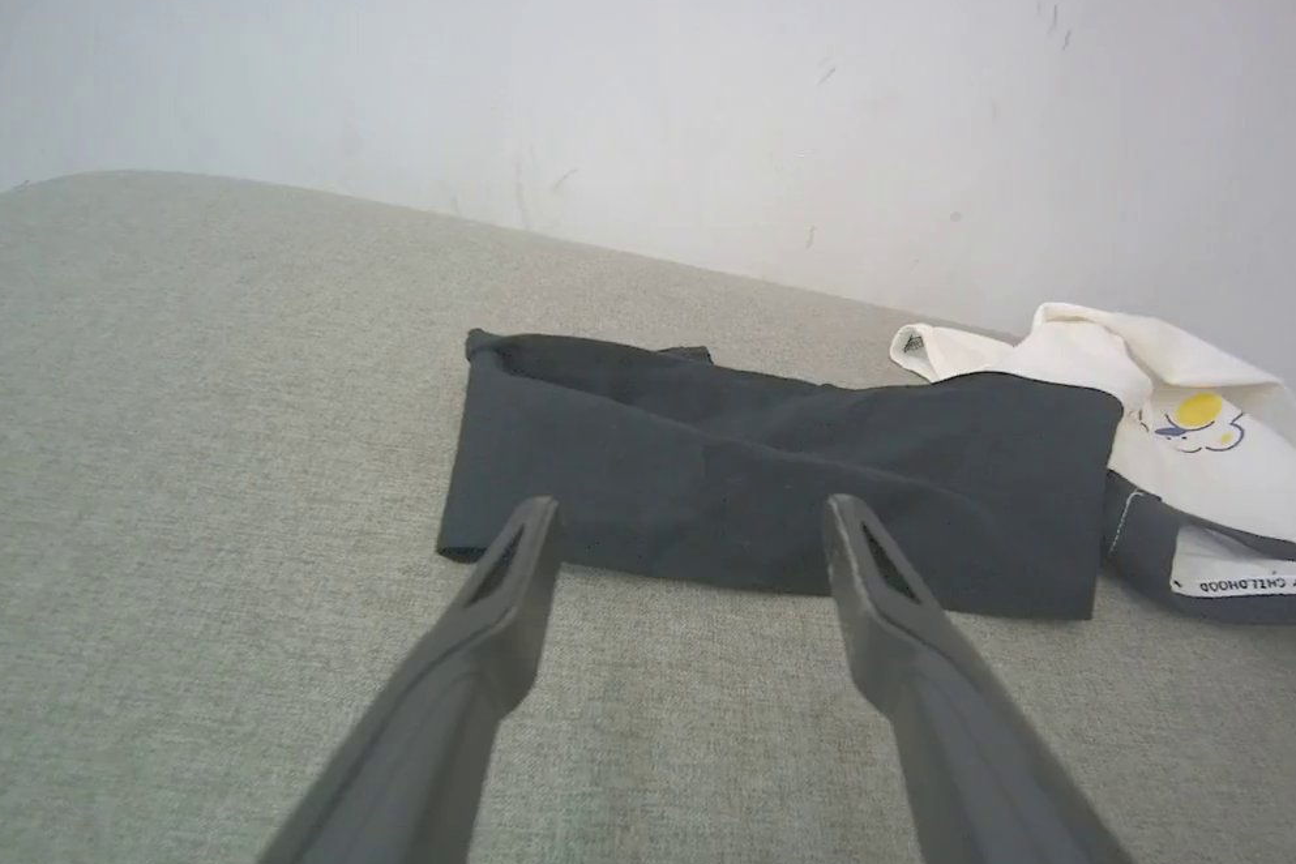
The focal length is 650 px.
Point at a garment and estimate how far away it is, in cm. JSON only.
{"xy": [688, 452], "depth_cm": 21.4}
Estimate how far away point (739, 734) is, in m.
0.172
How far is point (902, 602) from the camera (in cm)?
8.0
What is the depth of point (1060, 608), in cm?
22.3
